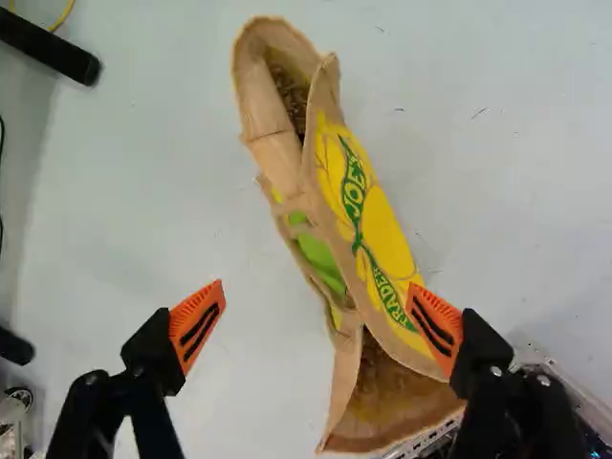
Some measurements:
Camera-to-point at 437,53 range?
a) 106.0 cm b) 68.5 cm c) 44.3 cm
c)
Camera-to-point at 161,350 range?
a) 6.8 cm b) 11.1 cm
b)
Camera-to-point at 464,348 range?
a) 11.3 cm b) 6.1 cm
a)
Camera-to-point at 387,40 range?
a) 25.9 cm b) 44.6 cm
b)
